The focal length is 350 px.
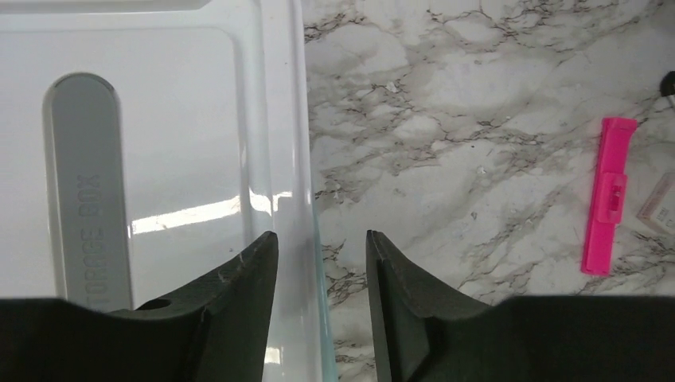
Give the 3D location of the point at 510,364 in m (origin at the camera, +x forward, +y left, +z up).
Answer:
(0.035, -0.018, -0.018)

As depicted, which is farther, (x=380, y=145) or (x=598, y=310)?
(x=380, y=145)

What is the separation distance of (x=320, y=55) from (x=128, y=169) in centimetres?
21.9

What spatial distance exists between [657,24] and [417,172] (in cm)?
28.7

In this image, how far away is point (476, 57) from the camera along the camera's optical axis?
13.36 inches

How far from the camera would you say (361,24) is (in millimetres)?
333

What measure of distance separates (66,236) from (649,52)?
513 mm

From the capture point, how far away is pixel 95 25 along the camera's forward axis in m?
0.170

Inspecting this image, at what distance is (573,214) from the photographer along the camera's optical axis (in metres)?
0.349

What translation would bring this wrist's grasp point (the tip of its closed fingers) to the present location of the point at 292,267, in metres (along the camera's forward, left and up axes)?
(0.027, 0.017, -0.018)

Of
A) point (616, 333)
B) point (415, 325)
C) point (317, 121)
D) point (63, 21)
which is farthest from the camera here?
point (317, 121)

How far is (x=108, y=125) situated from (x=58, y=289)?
8.8 centimetres

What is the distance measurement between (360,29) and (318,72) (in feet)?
0.193

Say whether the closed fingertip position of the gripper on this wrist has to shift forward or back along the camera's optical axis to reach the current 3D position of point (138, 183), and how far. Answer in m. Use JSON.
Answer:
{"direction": "forward", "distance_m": 0.024}

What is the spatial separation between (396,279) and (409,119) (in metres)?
0.271

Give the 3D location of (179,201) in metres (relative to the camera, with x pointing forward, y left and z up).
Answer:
(0.174, 0.082, -0.003)

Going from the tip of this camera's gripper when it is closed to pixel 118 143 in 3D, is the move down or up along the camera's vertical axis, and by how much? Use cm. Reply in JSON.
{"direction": "up", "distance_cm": 4.5}

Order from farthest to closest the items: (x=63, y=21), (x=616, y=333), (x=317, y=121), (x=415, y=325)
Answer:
(x=317, y=121) > (x=63, y=21) > (x=415, y=325) > (x=616, y=333)

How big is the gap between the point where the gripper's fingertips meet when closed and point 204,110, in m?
0.090

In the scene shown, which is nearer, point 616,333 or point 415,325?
point 616,333

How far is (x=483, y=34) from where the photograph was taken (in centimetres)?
33.9

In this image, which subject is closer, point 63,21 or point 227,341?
point 227,341

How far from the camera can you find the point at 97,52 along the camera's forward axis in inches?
6.71

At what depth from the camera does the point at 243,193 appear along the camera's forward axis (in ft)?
0.577

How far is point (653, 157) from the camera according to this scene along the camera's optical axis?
35.1 cm

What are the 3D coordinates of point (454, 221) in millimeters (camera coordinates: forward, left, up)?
(343, -114, -26)

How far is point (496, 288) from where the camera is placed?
347 millimetres
